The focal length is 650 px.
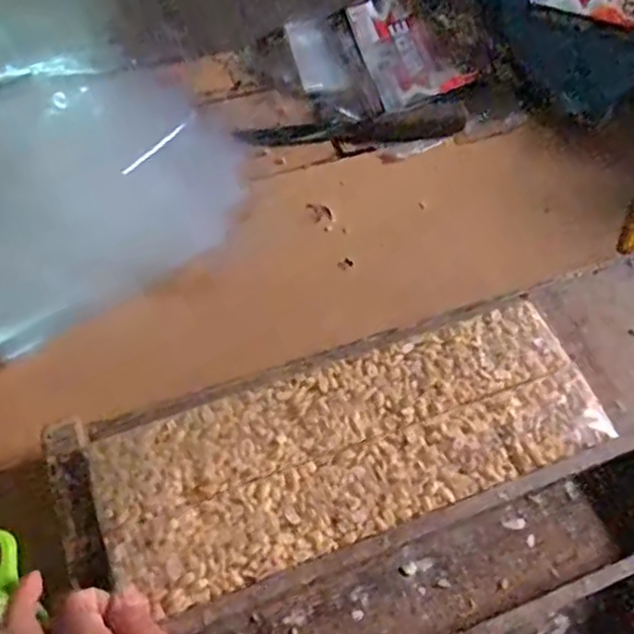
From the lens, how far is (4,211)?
26.32 inches

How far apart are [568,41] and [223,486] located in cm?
60.0

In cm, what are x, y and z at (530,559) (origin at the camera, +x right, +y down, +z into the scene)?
(15.9, 18.1, 48.2)

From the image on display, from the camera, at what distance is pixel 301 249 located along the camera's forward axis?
67.5 centimetres

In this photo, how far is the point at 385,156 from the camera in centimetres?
72.7

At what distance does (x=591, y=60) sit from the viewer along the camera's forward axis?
0.71m

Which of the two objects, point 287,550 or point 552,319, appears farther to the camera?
point 552,319

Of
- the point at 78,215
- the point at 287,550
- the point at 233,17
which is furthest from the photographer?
the point at 233,17

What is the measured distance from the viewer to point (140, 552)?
437 millimetres

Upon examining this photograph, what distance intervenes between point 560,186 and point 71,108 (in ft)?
1.79

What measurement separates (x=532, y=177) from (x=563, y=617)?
0.46 m

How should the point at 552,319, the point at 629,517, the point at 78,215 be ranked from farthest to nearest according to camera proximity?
the point at 78,215, the point at 552,319, the point at 629,517

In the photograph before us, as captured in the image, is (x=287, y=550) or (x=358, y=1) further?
(x=358, y=1)

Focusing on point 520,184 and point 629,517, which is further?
point 520,184

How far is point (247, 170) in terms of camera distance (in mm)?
714

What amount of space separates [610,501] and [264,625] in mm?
278

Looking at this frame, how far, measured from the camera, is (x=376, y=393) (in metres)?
0.49

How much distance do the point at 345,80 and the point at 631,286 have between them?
38.4cm

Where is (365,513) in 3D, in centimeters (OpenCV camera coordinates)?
(3.4, 13.7, 45.3)

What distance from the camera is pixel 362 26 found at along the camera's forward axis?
0.76 meters

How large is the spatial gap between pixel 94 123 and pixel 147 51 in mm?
106

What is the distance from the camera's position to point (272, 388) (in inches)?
19.55

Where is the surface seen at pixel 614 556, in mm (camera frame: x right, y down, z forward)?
(224, 181, 486)
